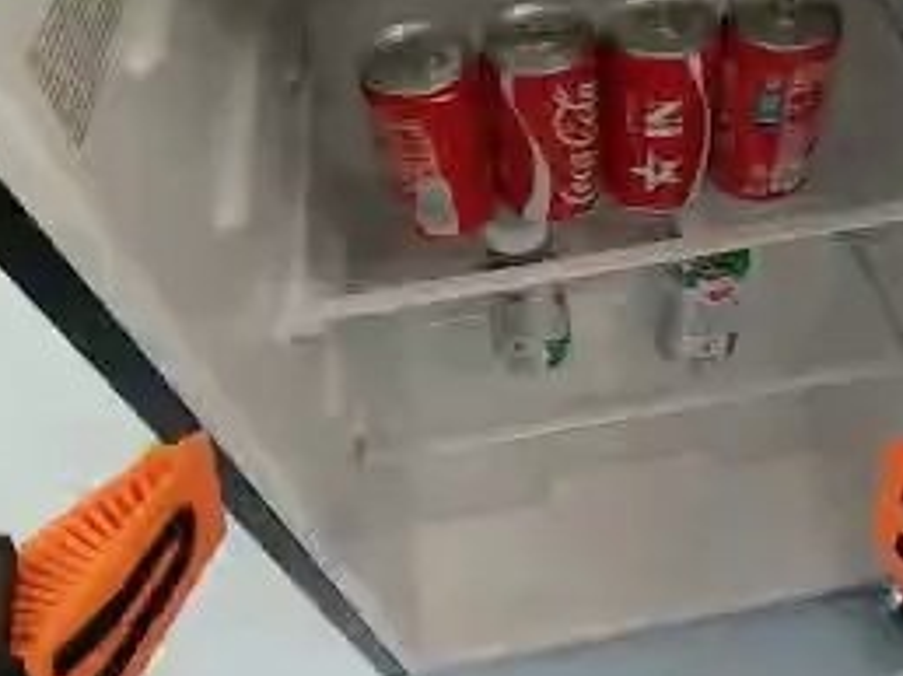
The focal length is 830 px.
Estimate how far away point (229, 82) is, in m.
0.397
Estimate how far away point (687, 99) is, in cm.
39.5
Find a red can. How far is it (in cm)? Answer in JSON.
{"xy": [782, 29], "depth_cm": 38.7}
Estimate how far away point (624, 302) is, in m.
0.574
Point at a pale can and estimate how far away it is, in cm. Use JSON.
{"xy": [418, 75], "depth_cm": 38.2}
